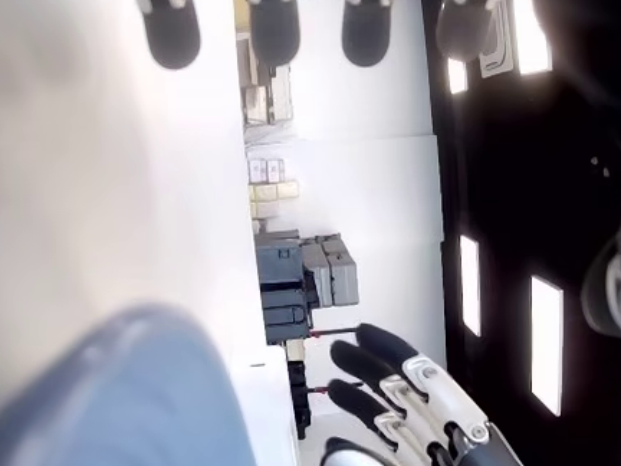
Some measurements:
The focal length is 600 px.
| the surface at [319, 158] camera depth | 3.86 m |
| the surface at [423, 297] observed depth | 4.20 m |
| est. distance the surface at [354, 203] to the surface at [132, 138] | 3.84 m |
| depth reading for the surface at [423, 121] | 3.83 m |
